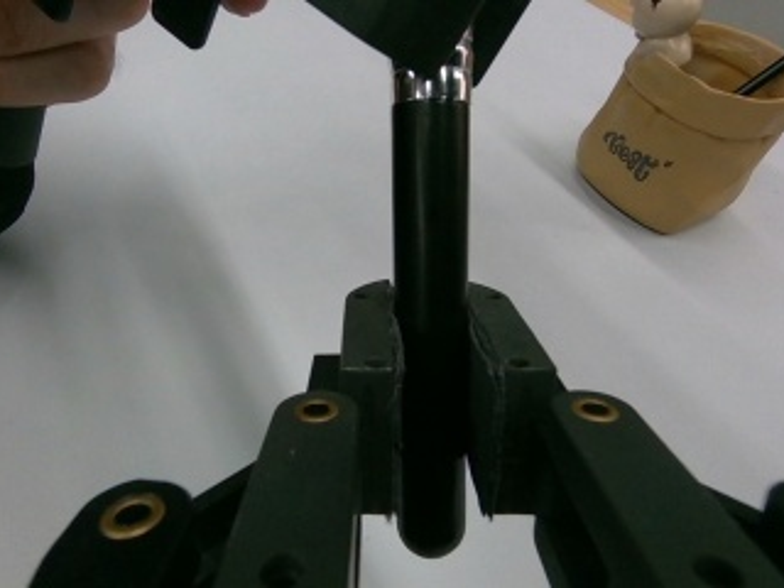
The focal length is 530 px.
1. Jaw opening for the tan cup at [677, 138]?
0.075 meters.
